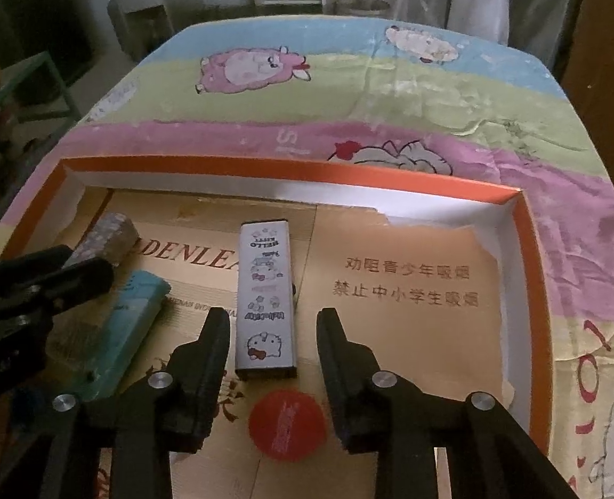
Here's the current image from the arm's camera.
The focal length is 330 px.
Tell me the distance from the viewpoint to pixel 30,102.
approximately 153.5cm

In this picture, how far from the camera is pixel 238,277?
approximately 14.8cm

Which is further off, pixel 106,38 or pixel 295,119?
pixel 106,38

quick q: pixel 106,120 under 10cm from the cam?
nope

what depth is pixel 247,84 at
approximately 27.1cm

